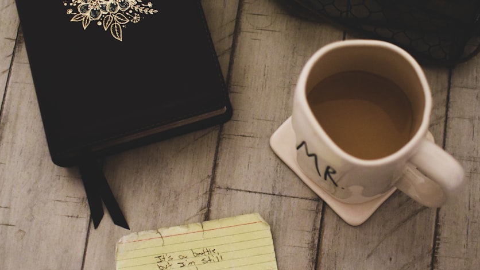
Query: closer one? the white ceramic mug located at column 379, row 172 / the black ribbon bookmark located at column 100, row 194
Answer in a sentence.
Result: Of the white ceramic mug located at column 379, row 172 and the black ribbon bookmark located at column 100, row 194, nearest the camera position is the white ceramic mug.
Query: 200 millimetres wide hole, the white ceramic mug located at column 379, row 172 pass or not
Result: Yes.
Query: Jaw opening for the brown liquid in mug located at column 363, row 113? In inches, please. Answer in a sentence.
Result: The breadth of the brown liquid in mug located at column 363, row 113 is about 3.1 inches.
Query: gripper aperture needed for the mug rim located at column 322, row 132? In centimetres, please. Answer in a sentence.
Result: To grasp the mug rim located at column 322, row 132, the gripper must open about 8.7 centimetres.
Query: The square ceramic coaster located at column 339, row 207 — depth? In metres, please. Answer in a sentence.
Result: The z-distance from the camera to the square ceramic coaster located at column 339, row 207 is 0.522 metres.
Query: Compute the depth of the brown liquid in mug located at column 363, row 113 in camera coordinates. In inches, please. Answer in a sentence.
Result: The brown liquid in mug located at column 363, row 113 appears at a camera distance of 18.3 inches.
